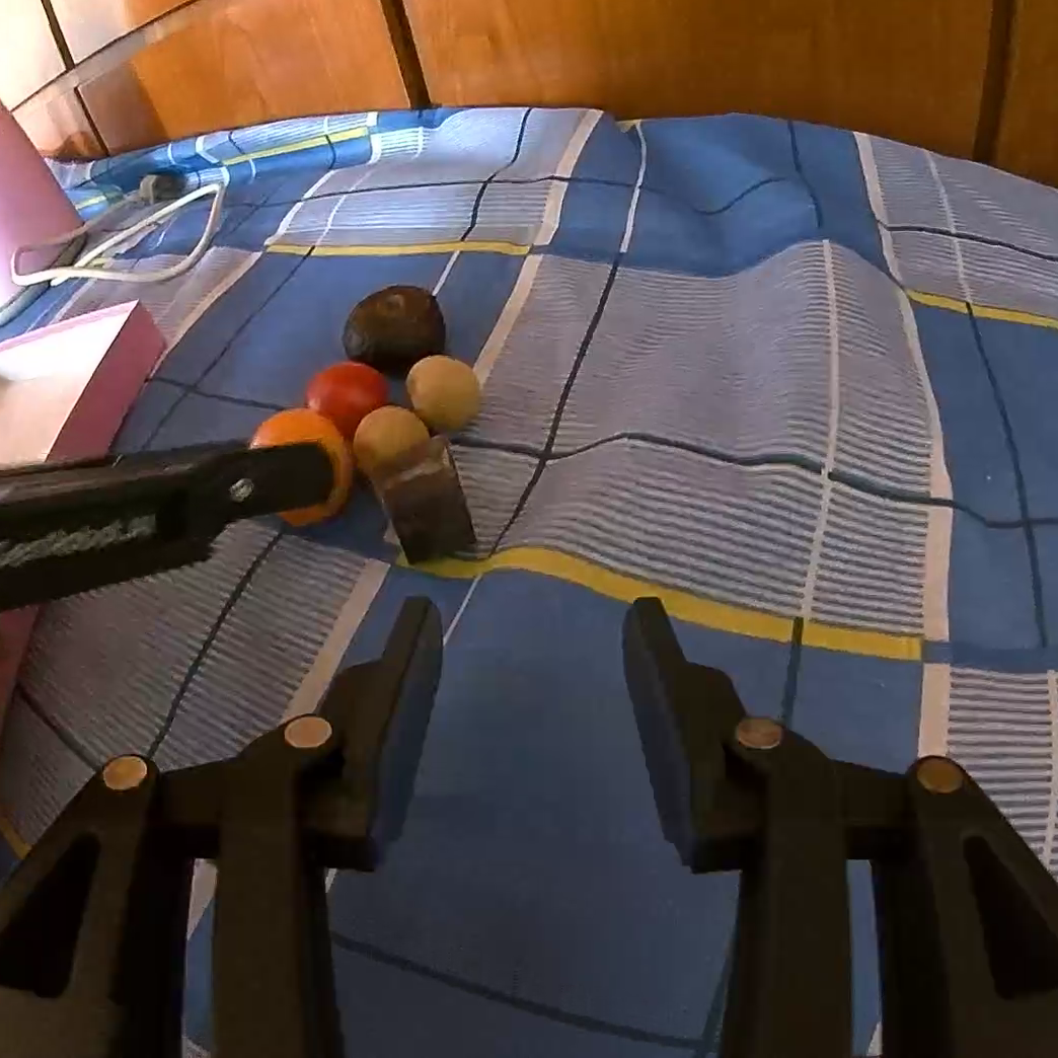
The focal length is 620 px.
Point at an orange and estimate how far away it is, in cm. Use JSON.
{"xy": [299, 424], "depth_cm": 19.2}
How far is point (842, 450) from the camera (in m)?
0.179
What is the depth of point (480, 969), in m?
0.104
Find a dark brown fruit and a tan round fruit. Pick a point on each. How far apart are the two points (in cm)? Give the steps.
Dark brown fruit: at (394, 328), depth ≈ 23.4 cm
Tan round fruit: at (445, 392), depth ≈ 20.7 cm
Gap in the image plane ≈ 3.6 cm
Depth gap = 23.4 - 20.7 = 2.7 cm
Total distance = sqrt(gap in the image plane^2 + depth gap^2) = sqrt(3.6^2 + 2.7^2) = 4.5 cm
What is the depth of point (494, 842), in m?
0.126
